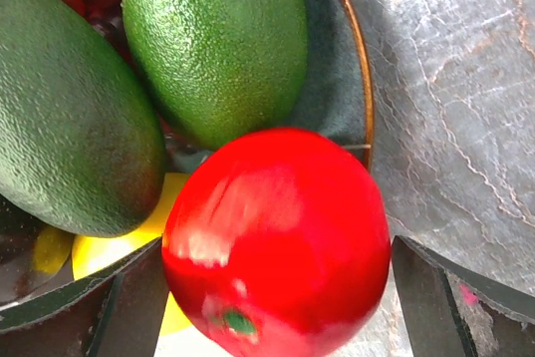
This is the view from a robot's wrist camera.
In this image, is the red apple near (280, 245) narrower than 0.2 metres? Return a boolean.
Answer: true
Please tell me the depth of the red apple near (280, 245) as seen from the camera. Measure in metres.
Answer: 0.11 metres
